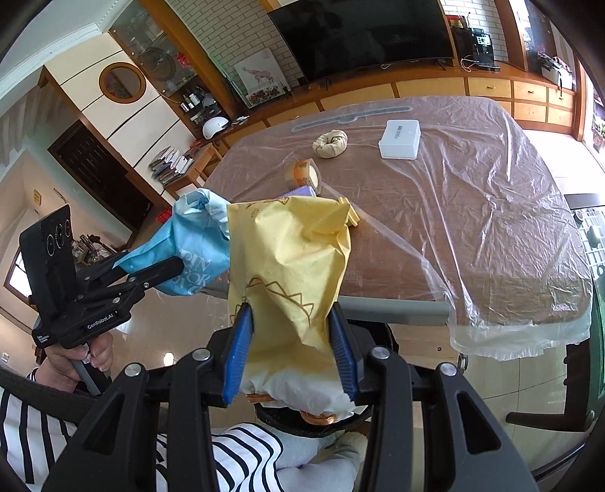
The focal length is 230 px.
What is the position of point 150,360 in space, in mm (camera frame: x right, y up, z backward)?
(-1109, -824, -1447)

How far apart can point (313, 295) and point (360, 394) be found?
56 millimetres

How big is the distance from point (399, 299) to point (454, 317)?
2.16 inches

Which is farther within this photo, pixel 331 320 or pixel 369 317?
pixel 369 317

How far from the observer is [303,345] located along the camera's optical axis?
11.0cm

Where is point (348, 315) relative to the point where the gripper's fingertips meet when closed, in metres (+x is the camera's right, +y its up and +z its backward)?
(0.051, -0.019, -0.075)

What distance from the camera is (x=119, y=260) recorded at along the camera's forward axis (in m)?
0.189

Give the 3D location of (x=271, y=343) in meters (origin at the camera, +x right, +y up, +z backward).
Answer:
(-0.011, -0.047, -0.119)

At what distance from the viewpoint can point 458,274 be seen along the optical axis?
17.0 centimetres

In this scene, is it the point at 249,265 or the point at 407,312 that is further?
the point at 407,312

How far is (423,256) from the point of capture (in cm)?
19.5

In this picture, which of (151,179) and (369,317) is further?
(151,179)

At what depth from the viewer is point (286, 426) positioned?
260 millimetres

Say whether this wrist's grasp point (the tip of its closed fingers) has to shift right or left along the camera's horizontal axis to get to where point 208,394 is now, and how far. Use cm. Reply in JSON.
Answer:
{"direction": "left", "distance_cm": 2.7}

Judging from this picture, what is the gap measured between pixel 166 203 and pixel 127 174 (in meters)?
0.489

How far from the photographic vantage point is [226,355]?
7.7cm

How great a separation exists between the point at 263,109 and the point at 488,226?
78.93 inches

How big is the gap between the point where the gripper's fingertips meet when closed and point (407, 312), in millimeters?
99

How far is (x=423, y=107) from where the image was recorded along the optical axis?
32.8 centimetres

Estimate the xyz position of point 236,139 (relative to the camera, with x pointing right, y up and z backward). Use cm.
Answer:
(-49.0, 102.6, -185.1)

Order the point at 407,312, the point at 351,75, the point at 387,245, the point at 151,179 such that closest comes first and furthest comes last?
the point at 407,312 → the point at 387,245 → the point at 351,75 → the point at 151,179

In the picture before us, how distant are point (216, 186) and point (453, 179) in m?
0.453

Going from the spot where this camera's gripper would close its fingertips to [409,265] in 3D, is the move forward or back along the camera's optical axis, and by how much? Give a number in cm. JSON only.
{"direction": "forward", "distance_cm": 6.9}

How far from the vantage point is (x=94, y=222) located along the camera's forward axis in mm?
2451

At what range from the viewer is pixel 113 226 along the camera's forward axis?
2668mm

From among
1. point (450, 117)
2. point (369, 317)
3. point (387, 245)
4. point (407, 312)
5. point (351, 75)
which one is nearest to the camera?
point (407, 312)

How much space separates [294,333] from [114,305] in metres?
0.134
